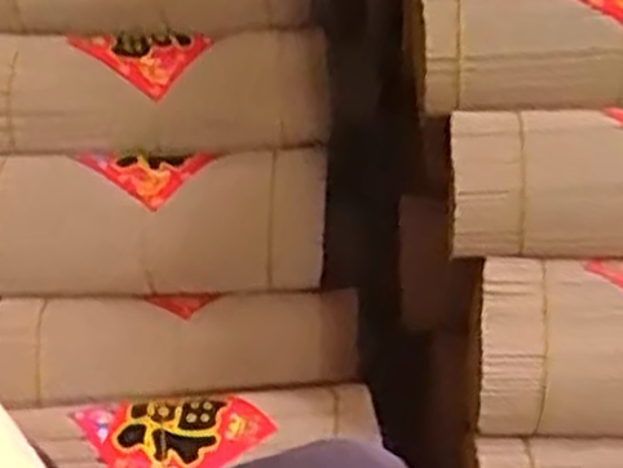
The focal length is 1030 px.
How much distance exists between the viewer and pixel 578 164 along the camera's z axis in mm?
755

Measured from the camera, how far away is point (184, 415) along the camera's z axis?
777 mm

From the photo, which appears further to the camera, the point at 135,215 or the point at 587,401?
the point at 135,215

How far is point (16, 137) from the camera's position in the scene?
0.940m

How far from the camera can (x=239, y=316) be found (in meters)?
0.900

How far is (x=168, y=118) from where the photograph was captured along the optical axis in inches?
36.77

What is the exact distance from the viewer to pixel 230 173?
3.016 feet

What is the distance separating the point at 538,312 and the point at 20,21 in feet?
1.846

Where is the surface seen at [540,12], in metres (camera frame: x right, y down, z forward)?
(0.181, -0.175, 0.811)

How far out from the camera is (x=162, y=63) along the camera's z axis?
3.072 feet

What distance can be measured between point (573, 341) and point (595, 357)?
0.018m

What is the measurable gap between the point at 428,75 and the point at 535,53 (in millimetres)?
85

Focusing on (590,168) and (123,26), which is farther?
(123,26)

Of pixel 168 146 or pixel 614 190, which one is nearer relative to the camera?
pixel 614 190

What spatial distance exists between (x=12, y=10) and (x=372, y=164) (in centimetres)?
41.2

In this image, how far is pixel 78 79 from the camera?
95.9 cm

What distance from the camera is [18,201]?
3.058 feet

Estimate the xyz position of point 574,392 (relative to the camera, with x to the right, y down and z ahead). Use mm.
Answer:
(187, 113, 731)

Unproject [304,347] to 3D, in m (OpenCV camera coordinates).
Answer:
(-0.006, 0.096, 0.882)

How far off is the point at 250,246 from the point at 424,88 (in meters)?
0.215
